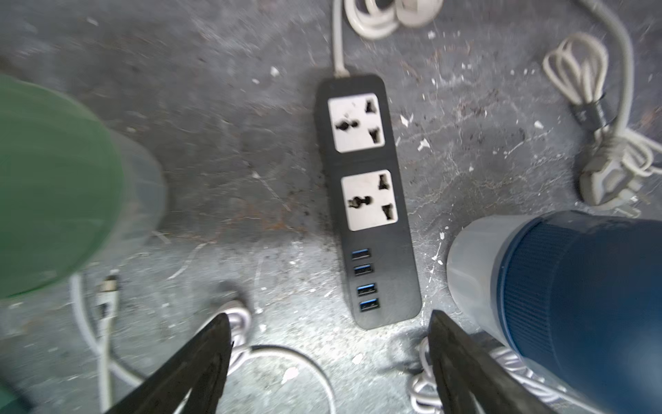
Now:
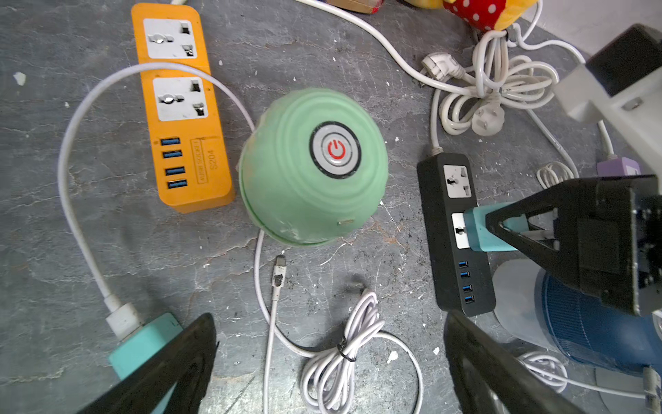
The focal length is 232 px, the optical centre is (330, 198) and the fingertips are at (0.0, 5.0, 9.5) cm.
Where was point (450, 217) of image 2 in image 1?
[339, 184]
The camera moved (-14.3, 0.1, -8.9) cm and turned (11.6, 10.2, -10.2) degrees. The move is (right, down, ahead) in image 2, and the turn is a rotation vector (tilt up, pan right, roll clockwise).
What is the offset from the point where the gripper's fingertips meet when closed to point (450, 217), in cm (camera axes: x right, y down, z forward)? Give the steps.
Same point in image 1: (339, 184)
Lens distortion: small
Corrected for the turn = (339, 184) rotated by (-11.6, -10.2, 10.2) degrees = (296, 229)
Shift in x = 296 − 450 = -154 px
Pixels from centre = 296 − 330 = -34 px
Depth = (focal length × move right − pixels from centre × move ahead) ÷ shift = (232 × (-14.3) − (-34) × (-8.9)) ÷ (-154) = (-3317.6 − 302.6) ÷ (-154) = -3620.2 ÷ (-154) = 23.5 cm
Right of the camera = (x − centre x) × depth ÷ focal length = (450 − 330) × 23.5 ÷ 232 = 12.2 cm
Down from the camera = (y − centre y) × depth ÷ focal length = (217 − 198) × 23.5 ÷ 232 = 1.9 cm
From the fingertips = (right, down, depth) − fingertips = (12.2, 1.9, 23.5) − (0.0, 5.0, 9.5) = (12.2, -3.1, 14.0) cm
Between the fingers? no
